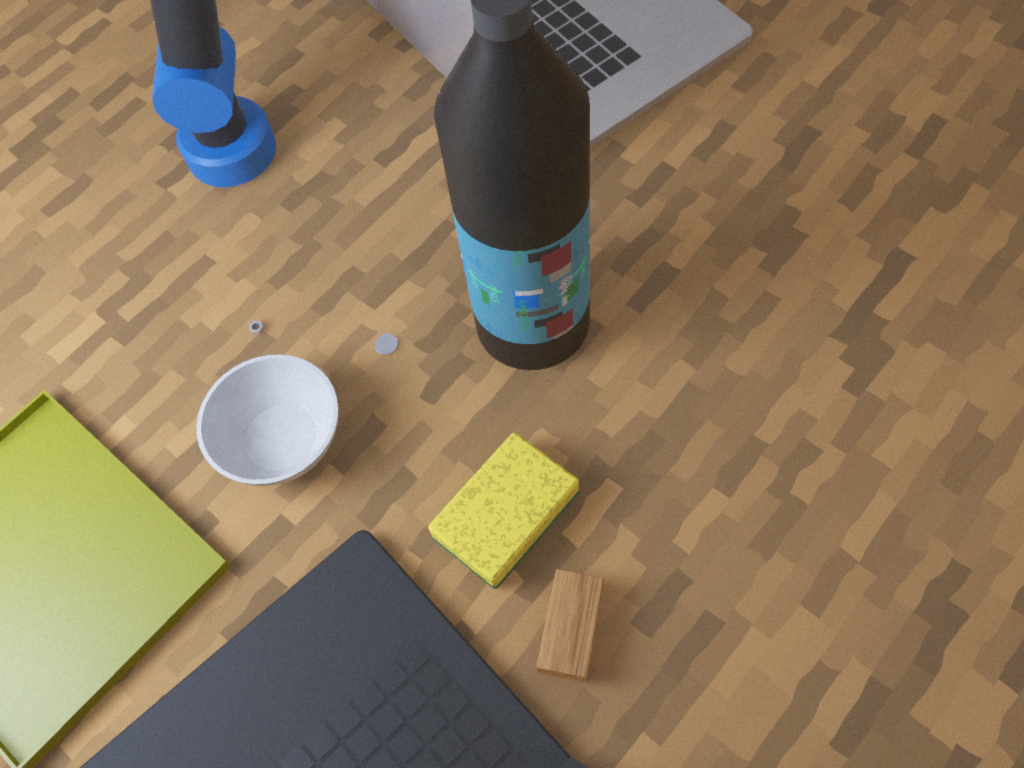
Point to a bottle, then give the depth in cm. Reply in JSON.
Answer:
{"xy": [519, 186], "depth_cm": 55.1}

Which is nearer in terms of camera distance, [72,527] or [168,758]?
[168,758]

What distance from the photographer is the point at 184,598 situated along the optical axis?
2.223 ft

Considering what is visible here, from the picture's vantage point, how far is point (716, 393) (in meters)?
0.72

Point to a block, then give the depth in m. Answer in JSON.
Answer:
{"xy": [570, 626], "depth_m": 0.636}

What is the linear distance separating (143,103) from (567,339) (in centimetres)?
46.8

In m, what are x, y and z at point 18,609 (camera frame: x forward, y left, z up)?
(0.682, 0.340, -0.155)

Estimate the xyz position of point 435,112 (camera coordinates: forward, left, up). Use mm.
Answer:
(557, 43, 152)

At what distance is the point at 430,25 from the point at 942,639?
0.59 m

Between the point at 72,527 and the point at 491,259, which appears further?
the point at 72,527

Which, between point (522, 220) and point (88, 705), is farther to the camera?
point (88, 705)

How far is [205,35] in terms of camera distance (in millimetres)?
723

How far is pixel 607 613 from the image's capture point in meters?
0.66

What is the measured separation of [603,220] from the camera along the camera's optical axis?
802 mm

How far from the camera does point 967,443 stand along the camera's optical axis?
0.69 metres

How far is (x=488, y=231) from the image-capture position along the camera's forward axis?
1.950 ft

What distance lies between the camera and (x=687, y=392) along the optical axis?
726 millimetres

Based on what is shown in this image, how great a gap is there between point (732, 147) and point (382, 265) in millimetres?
307

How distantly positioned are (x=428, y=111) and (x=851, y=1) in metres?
0.39
